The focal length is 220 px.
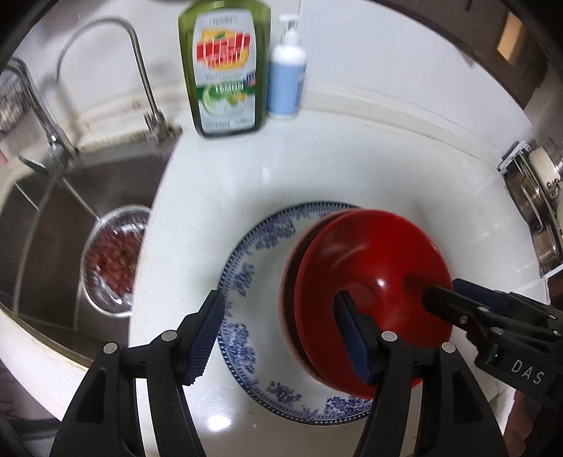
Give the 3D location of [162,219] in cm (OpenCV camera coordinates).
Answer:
(-13.2, -2.1, 21.8)

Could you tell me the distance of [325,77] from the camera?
0.29 m

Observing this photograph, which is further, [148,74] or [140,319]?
[148,74]

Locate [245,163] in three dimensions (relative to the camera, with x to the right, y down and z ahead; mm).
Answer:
(-42, -95, 262)

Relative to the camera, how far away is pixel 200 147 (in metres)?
0.27

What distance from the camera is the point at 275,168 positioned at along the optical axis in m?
0.26

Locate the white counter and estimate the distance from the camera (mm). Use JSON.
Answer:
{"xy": [352, 161], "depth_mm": 283}

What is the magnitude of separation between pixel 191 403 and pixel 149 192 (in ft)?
1.21

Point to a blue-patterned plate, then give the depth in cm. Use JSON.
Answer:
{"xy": [253, 267], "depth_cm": 18.0}

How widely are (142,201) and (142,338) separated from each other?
0.32 metres

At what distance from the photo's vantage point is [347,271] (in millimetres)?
149

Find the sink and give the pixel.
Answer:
(70, 218)

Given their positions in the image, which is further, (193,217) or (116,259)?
(116,259)

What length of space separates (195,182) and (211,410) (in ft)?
0.81

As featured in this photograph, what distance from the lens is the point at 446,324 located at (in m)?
0.10

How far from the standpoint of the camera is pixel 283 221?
20.0 centimetres

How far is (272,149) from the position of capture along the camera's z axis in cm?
27.9

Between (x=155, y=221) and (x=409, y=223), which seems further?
(x=155, y=221)

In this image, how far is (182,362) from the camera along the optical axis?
6.4 cm

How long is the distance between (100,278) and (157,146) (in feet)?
0.96
